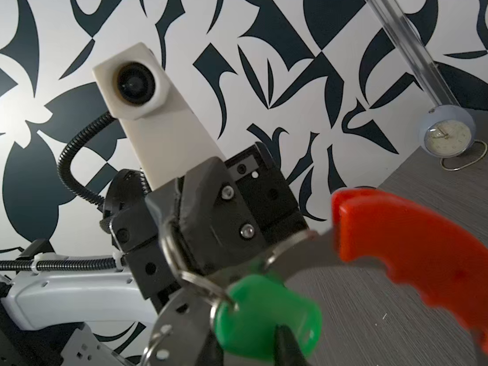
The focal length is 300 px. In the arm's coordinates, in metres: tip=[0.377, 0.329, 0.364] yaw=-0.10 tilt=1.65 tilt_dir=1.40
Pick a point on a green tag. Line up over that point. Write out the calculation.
Green tag: pixel (270, 305)
Spot straight below the gripper: (249, 340)
Offset right in the picture ≈ 0.014 m
Offset up in the picture ≈ -0.003 m
Picture right, in the arm's axes = (cos(yaw), sin(yaw)) = (cos(-0.10), sin(-0.10)) = (0.995, -0.100)
Picture up, in the arm's axes = (-sin(yaw), cos(yaw)) = (0.100, 0.995)
Move = offset right · picture right + offset up · picture up = 0.014 · (0.995, -0.100) + (-0.003) · (0.100, 0.995) = (0.014, -0.004) m
New position = tip + move = (0.377, 0.329) + (0.014, -0.004) = (0.391, 0.325) m
Distance to move = √(0.014² + (-0.004)²) = 0.015 m
Lined up to begin with (within 0.02 m)? 0.015 < 0.02, so yes
